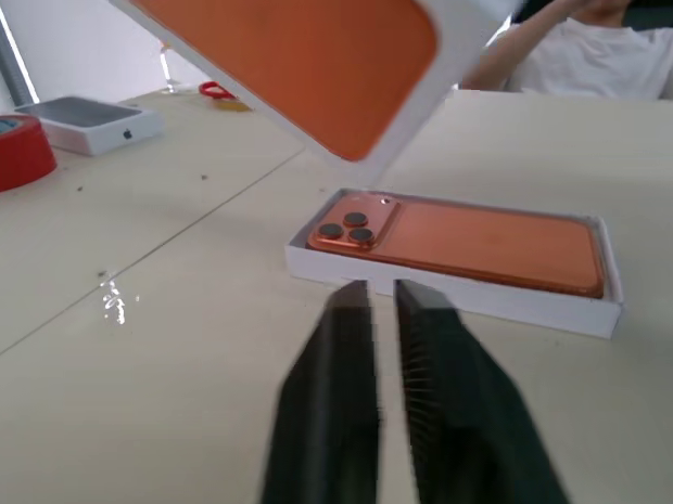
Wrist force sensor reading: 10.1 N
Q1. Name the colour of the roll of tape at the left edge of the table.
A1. red

Q2. So how far away from us is pixel (493, 284) in this picture?
A2. 213 millimetres

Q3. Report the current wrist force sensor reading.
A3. The wrist force sensor reads 10.1 N.

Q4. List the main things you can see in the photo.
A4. phone in a box, box lid, tape roll, another box, scissors, table, person

Q5. What distance is the person located at (601, 50) from the camera at?
A5. 845 millimetres

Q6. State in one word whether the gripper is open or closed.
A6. closed

